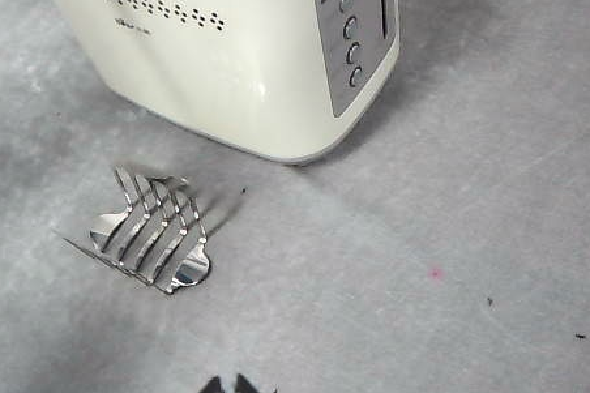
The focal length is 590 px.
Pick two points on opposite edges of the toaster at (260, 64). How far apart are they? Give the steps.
Actual size ≈ 24.0 cm
Opposite edges: (93, 64), (393, 64)
Size in pixels = 393 − 93 = 300 px
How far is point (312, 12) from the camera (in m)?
0.331
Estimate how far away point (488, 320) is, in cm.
36.6
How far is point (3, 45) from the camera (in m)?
0.623
